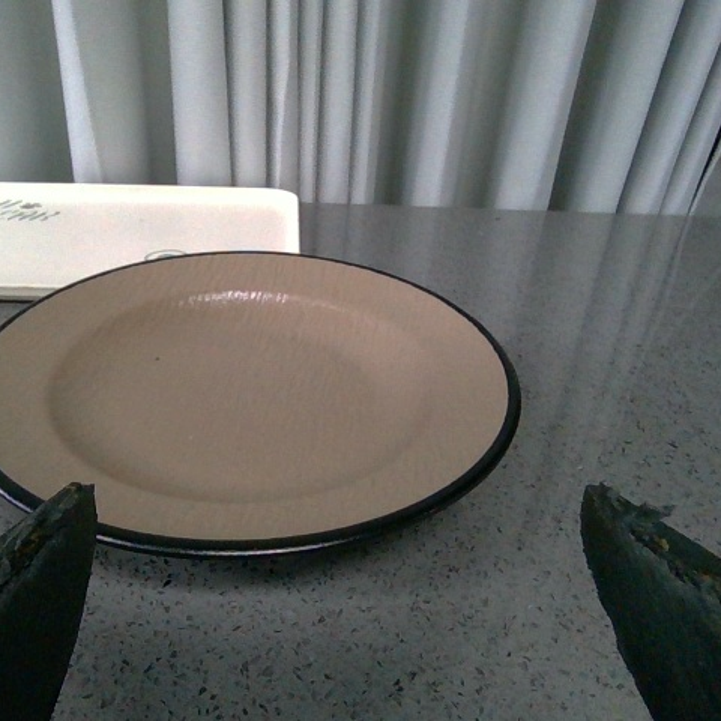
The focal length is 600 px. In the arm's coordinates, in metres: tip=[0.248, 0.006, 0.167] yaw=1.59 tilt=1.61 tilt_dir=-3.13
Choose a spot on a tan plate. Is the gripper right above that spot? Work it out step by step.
Tan plate: at (248, 401)
Going straight down, the gripper lands: below the image
Offset right in the image: about -0.023 m
Offset up in the image: about 0.154 m
Image right, in the arm's axes = (cos(yaw), sin(yaw)) = (cos(1.59), sin(1.59)) = (-0.019, 1.000)
Image up, in the arm's axes = (-sin(yaw), cos(yaw)) = (-1.000, -0.019)
Move = offset right * image right + offset up * image up = -0.023 * (-0.019, 1.000) + 0.154 * (-1.000, -0.019) = (-0.154, -0.026) m
New position = tip + move = (0.248, 0.006) + (-0.154, -0.026) = (0.094, -0.020) m
Length of the move = sqrt((-0.154)^2 + (-0.026)^2) = 0.156 m
Lined up (within 0.02 m)? 0.156 >= 0.02, so no
